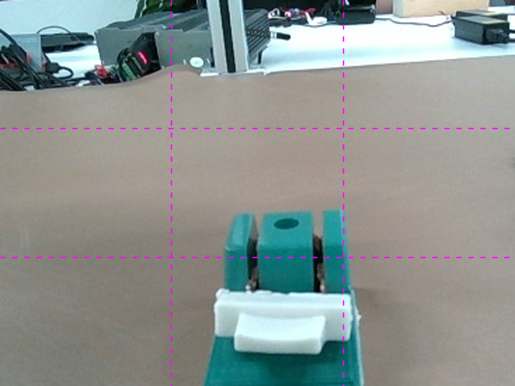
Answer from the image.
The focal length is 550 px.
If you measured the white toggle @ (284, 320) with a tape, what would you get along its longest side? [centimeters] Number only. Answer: 4.1
